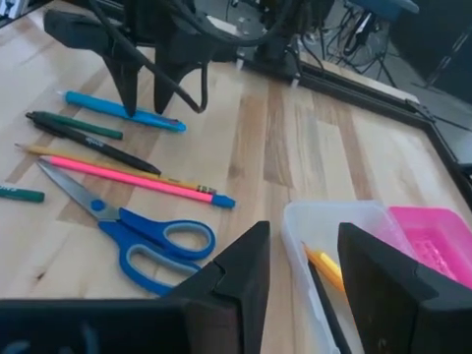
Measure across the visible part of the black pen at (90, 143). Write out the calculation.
True span ≈ 14.4 cm
Edges: (27, 116), (160, 173)
Span in the image = √((160 - 27)² + (173 - 116)²) = 145 px
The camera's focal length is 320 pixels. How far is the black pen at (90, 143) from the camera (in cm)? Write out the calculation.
Distance from the camera = focal length × true span / span in the image = 320 × 14.4 / 145 = 31.8 cm
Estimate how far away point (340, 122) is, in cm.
56.8
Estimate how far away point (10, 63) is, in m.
0.369
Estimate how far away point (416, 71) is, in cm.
394.4
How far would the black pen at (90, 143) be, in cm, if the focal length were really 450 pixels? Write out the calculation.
Distance from the camera = focal length × true span / span in the image = 450 × 14.4 / 145 = 44.7 cm
